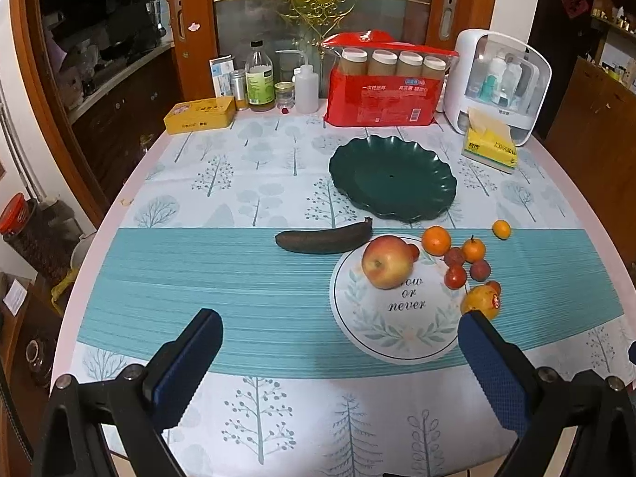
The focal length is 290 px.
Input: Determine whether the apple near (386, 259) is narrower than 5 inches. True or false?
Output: True
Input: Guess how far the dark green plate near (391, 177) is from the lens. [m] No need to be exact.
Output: 0.53 metres
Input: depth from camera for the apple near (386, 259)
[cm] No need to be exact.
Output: 35 centimetres
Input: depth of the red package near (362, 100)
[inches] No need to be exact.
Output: 23 inches
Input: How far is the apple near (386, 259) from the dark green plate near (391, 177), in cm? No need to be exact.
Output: 23 centimetres
